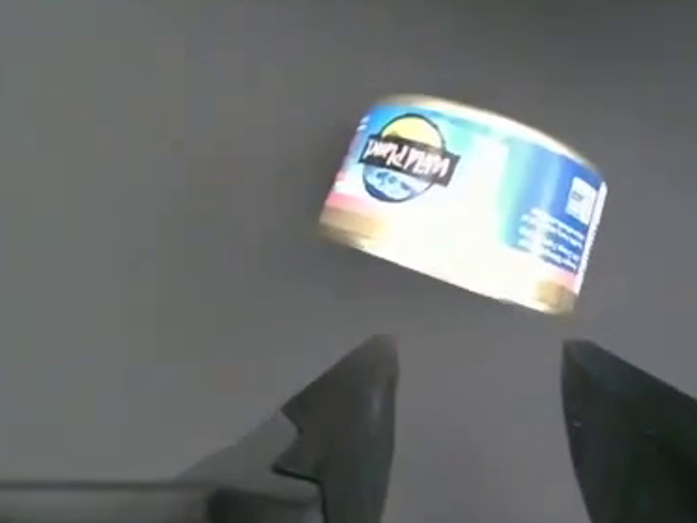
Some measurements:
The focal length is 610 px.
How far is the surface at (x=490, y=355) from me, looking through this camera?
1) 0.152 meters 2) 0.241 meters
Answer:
2)
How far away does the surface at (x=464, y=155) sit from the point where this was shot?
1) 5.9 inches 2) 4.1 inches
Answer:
1)
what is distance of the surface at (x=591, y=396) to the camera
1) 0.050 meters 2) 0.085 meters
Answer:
2)
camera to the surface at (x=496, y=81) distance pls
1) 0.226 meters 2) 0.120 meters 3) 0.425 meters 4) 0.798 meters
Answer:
1)
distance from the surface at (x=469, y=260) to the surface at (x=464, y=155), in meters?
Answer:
0.027 meters
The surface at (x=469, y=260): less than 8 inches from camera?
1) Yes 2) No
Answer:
1)
